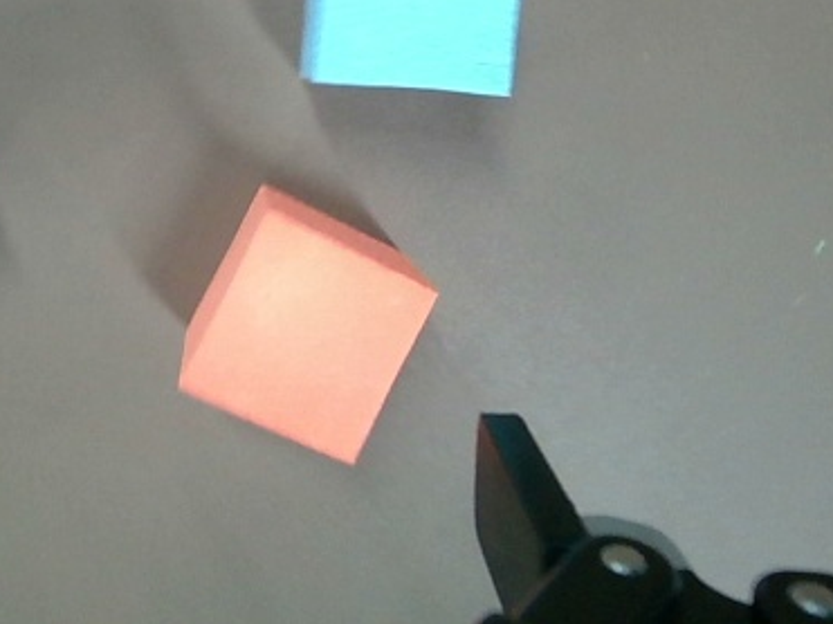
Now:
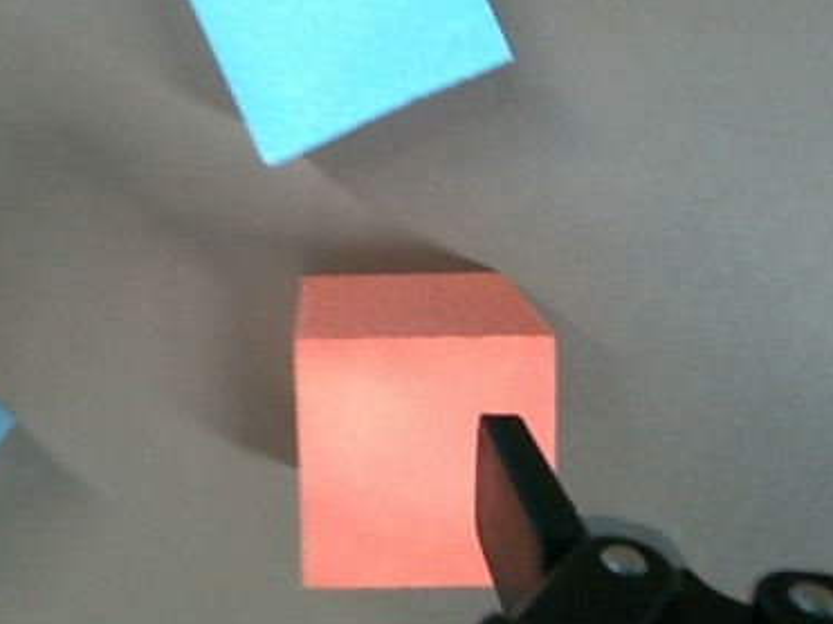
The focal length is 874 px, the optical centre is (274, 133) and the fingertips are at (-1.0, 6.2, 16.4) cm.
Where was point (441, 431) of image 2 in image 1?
[334, 324]
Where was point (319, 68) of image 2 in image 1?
[387, 36]
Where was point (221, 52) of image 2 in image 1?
out of view
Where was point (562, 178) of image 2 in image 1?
[476, 207]
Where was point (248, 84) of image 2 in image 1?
[335, 20]
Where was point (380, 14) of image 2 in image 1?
[443, 23]
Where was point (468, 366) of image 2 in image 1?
[373, 288]
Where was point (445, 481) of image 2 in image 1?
[315, 357]
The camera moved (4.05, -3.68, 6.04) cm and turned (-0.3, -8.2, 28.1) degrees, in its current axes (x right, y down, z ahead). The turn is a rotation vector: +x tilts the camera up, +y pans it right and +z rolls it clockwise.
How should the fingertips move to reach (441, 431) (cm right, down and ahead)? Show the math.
Match in image 1: (334, 324)
Lens distortion: small
Without the rotation = (334, 324) rotated by (0.3, 8.2, -28.1) degrees = (542, 242)
Disparity in y = 242 - 431 = -189 px
Pixels from centre = 242 - 133 = 109 px
Depth = (focal length × move down - pixels from centre × move ahead) / disparity = (874 × (-3.68) - 109 × 6.04) / (-189) = (-3216.32 - 658.36) / (-189) = -3874.68 / (-189) = 20.5 cm
Right of the camera = (x - centre x) × depth / focal length = (441 - 274) × 20.5 / 874 = 3.9 cm
Down from the camera = (y - centre y) × depth / focal length = (431 - 133) × 20.5 / 874 = 7.0 cm
Offset = (right, down, depth) - fingertips = (3.9, 7.0, 20.5) - (-1.0, 6.2, 16.4) = (4.9, 0.8, 4.1) cm
Between the fingers? no
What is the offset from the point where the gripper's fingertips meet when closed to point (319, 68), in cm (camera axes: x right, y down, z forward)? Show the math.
Match in image 1: (387, 36)
Lens distortion: small
Without the rotation = (387, 36) rotated by (0.3, 8.2, -28.1) degrees = (450, -44)
Disparity in x = 450 - 319 = 131 px
Pixels from centre = 450 - 274 = 176 px
Depth = (focal length × move right - pixels from centre × move ahead) / disparity = (874 × 4.05 - 176 × 6.04) / 131 = (3539.7 - 1063.04) / 131 = 2476.66 / 131 = 18.9 cm
Right of the camera = (x - centre x) × depth / focal length = (319 - 274) × 18.9 / 874 = 1.0 cm
Down from the camera = (y - centre y) × depth / focal length = (68 - 133) × 18.9 / 874 = -1.4 cm
Offset = (right, down, depth) - fingertips = (1.0, -1.4, 18.9) - (-1.0, 6.2, 16.4) = (2.0, -7.6, 2.5) cm
Between the fingers? no
